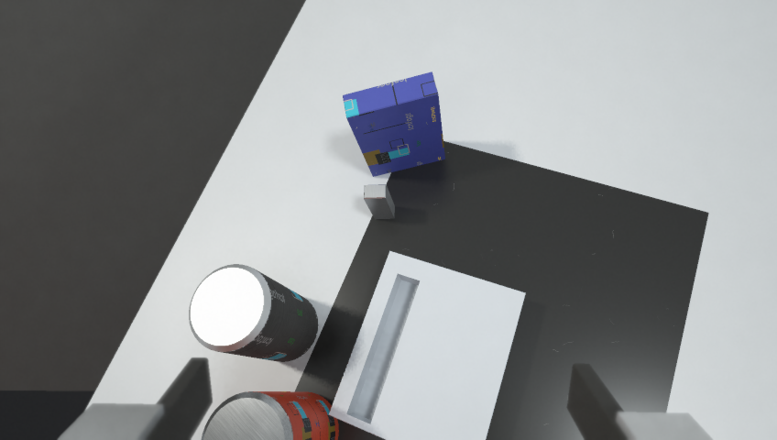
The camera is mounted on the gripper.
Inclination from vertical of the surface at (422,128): 0°
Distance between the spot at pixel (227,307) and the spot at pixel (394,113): 21 centimeters
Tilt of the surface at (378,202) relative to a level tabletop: 88°
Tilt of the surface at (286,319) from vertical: 0°
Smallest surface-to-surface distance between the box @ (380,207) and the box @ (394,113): 4 centimeters
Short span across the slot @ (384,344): 2 centimeters
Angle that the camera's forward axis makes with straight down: 23°
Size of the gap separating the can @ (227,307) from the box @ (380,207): 11 centimeters
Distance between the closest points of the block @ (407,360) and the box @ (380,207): 4 centimeters
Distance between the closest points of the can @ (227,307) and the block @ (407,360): 5 centimeters
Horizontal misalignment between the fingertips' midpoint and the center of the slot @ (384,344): 6 centimeters
